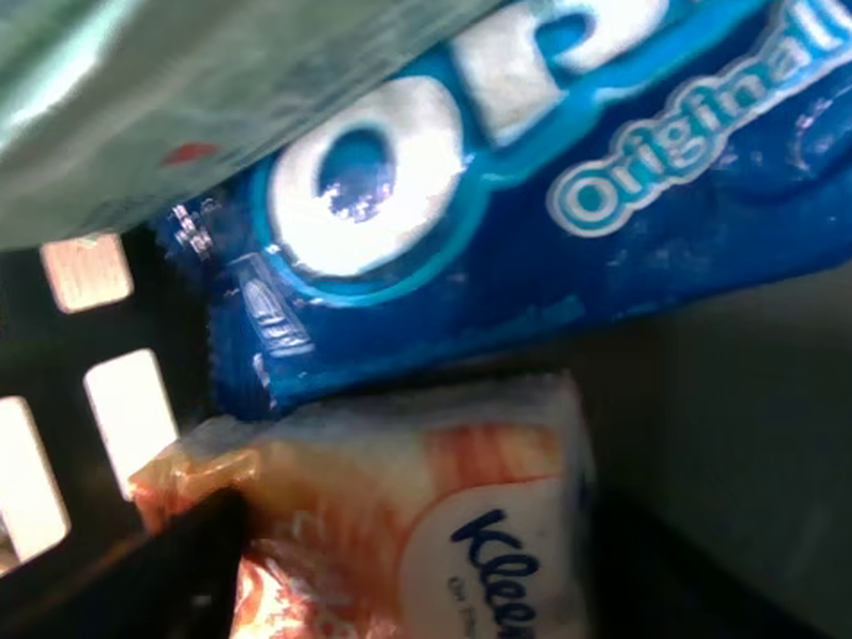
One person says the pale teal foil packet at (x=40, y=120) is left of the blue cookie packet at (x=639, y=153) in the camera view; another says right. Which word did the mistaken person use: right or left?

Right.

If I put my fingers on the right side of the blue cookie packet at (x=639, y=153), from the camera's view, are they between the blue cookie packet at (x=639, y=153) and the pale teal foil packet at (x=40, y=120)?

No.

